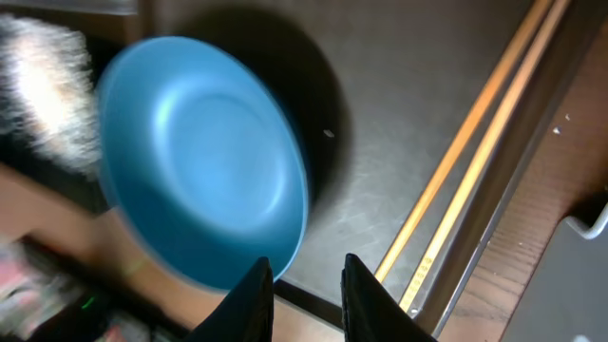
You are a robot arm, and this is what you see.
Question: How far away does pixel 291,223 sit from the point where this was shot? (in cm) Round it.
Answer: About 24 cm.

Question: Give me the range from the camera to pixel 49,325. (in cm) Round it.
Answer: About 39 cm.

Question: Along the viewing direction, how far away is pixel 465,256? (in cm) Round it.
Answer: About 21 cm.

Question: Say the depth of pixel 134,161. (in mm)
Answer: About 284 mm.

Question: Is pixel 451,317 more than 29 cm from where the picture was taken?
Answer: No.

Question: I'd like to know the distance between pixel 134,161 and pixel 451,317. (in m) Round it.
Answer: About 0.30 m.

